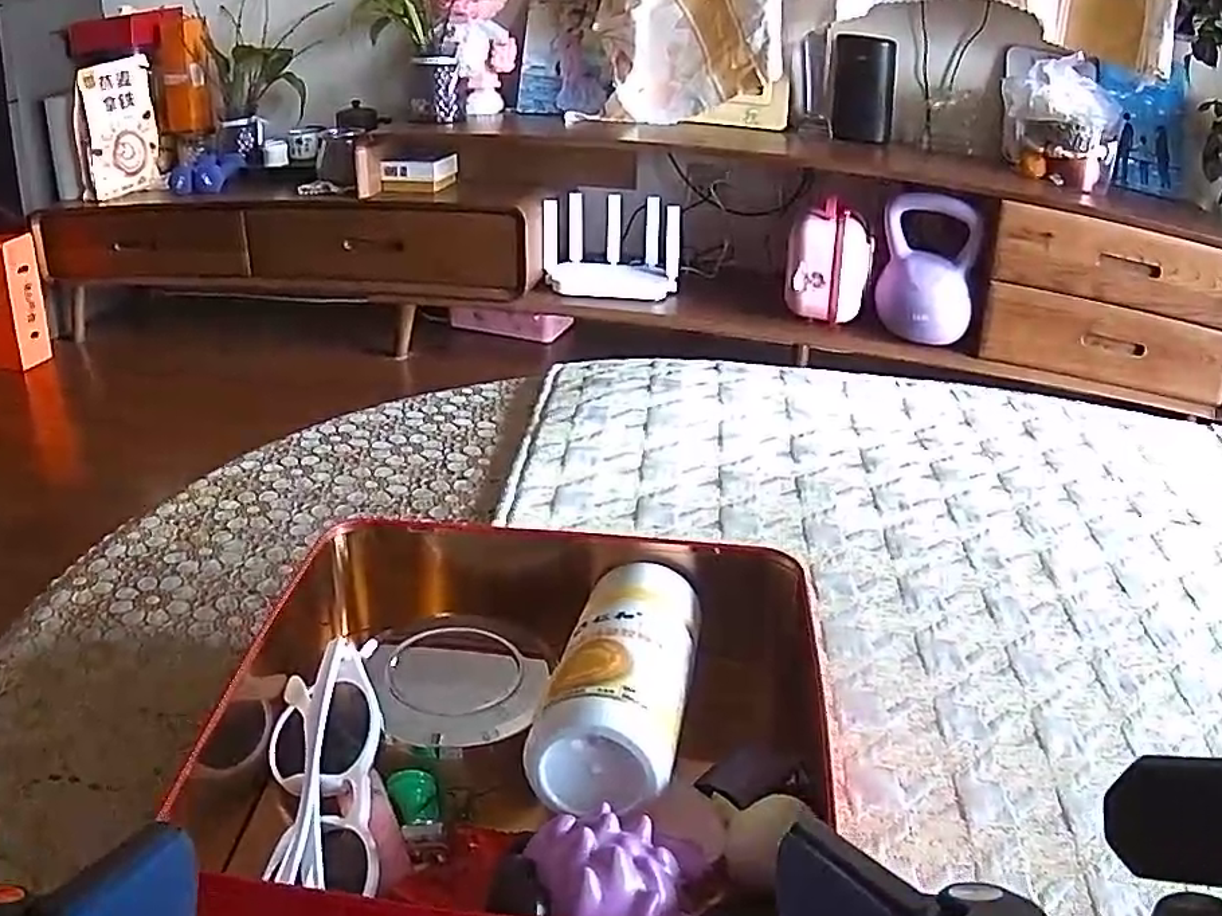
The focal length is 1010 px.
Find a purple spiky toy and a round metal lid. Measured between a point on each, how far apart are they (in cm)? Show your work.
Purple spiky toy: pixel (614, 868), depth ≈ 25.5 cm
Round metal lid: pixel (458, 678), depth ≈ 35.9 cm
Offset across the image ≈ 6.0 cm
Depth offset = 35.9 − 25.5 = 10.4 cm
Distance = √(offset across the image² + depth offset²) = √(6.0² + 10.4²) = 12.0 cm
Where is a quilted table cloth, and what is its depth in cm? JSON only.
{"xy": [1036, 559], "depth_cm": 47.4}
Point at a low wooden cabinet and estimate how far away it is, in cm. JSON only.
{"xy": [391, 246], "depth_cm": 185.1}
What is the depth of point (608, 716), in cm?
29.2
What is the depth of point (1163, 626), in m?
0.421
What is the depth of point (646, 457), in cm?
56.1
